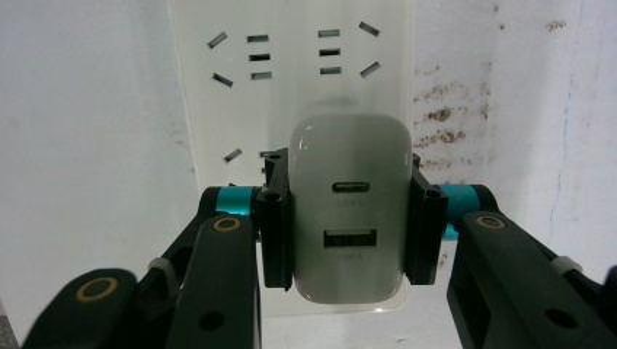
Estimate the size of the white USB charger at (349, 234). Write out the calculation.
True span ≈ 5.6 cm
Opposite edges: (349, 114), (349, 306)
Apparent span = 306 - 114 = 192 px
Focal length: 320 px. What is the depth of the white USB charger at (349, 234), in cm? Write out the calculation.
Depth = focal length * true span / apparent span = 320 * 5.6 / 192 = 9.3 cm
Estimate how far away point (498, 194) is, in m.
0.157
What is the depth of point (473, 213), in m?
0.078
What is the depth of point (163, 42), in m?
0.138
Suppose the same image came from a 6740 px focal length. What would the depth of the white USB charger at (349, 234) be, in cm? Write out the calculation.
Depth = focal length * true span / apparent span = 6740 * 5.6 / 192 = 196.6 cm
